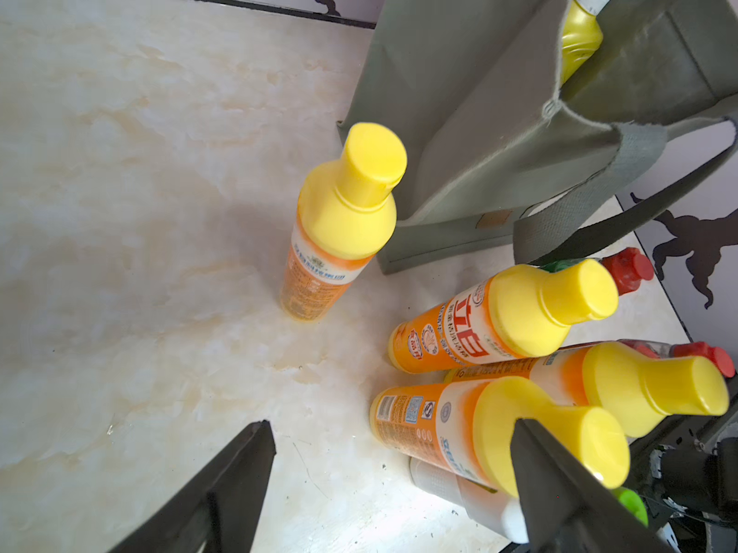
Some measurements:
how far away is the bag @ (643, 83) from the camera in this shot
No need to be exact.
Answer:
Approximately 298 millimetres
How far is the big yellow bottle @ (345, 225) beyond where the jaws currently end, along the gripper axis? No need to be exact.
Answer:
Approximately 82 millimetres
Need to align with the big yellow bottle @ (345, 225): what's my horizontal and vertical correction? No need to be exact.
Answer:
22 millimetres to the left / 36 millimetres up
Exercise: find the lateral displacement from the fingertips to the bag. No need to be exact.
Answer:
245 millimetres to the right
